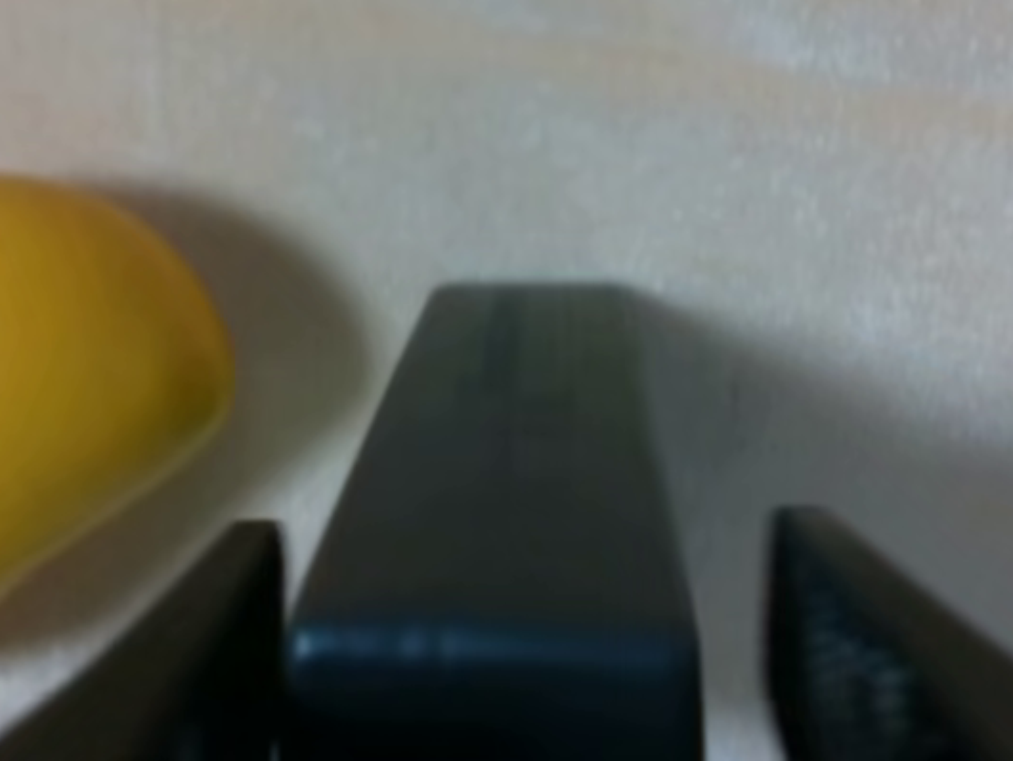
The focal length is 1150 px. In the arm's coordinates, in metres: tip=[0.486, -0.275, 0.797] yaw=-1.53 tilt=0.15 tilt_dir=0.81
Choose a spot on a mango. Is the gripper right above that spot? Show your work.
Mango: pixel (52, 360)
Going straight down, the gripper lands at: (546, 375)
Error right in the image ≈ -0.063 m
Error up in the image ≈ 0.014 m
Image right, in the arm's axes = (cos(yaw), sin(yaw)) = (cos(-1.53), sin(-1.53)) = (0.041, -0.999)
Image up, in the arm's axes = (-sin(yaw), cos(yaw)) = (0.999, 0.041)
Move = error right * image right + error up * image up = -0.063 * (0.041, -0.999) + 0.014 * (0.999, 0.041) = (0.011, 0.064) m
Goal = tip + move = (0.486, -0.275) + (0.011, 0.064) = (0.497, -0.211) m
Length of the move = sqrt(0.011^2 + 0.064^2) = 0.065 m
Lined up (within 0.02 m)? 0.065 >= 0.02, so no
